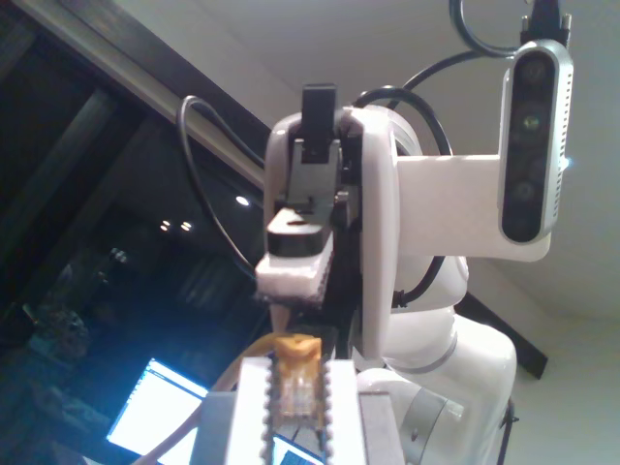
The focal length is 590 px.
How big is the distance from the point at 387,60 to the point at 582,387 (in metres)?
1.79

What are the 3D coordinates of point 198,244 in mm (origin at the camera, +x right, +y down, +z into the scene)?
(-518, 34, 2705)

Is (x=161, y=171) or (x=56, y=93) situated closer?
(x=56, y=93)

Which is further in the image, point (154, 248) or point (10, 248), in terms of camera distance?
point (154, 248)

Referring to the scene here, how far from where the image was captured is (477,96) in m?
2.10

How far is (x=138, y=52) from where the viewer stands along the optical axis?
2.36 metres

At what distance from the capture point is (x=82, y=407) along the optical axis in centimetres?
240.6

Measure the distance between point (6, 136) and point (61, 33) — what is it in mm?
447

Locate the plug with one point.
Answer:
[294, 374]

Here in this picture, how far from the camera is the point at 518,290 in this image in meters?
3.16

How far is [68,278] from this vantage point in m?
2.41

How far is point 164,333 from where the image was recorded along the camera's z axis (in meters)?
2.60

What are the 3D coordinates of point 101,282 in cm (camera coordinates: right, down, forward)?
(-87.7, 18.9, 248.1)

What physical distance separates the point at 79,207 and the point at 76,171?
5.76 inches

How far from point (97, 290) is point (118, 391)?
43.3cm

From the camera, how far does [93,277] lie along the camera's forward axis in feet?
8.09

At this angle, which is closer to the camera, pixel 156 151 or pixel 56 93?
pixel 56 93

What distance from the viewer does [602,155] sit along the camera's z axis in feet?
6.73
